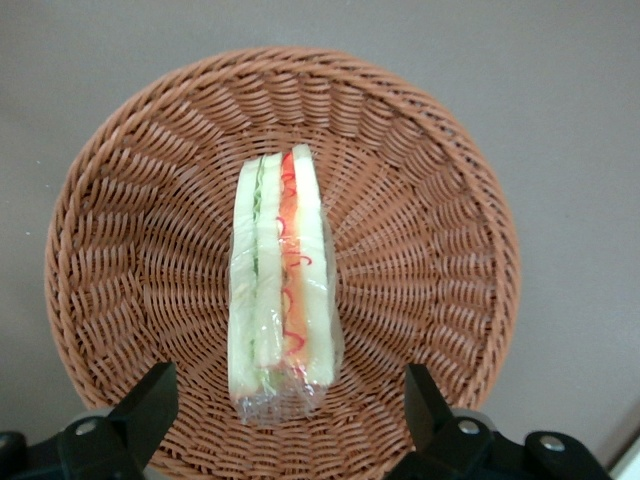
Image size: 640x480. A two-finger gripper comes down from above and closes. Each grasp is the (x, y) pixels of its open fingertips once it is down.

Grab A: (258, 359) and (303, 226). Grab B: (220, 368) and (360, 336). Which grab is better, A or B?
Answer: B

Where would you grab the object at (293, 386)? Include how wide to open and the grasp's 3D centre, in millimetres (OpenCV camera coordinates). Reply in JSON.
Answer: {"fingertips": [[211, 310], [351, 278]], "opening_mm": 73, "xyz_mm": [-21, 25, 196]}

